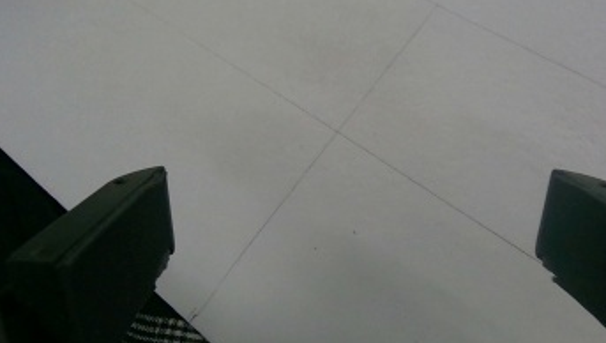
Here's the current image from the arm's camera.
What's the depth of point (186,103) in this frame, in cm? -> 20.6 cm
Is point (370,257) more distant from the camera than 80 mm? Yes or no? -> yes
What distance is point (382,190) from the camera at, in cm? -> 17.8 cm
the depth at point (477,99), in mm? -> 186 mm
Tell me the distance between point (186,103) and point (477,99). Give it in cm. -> 15.0 cm
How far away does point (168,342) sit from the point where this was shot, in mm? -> 170 mm
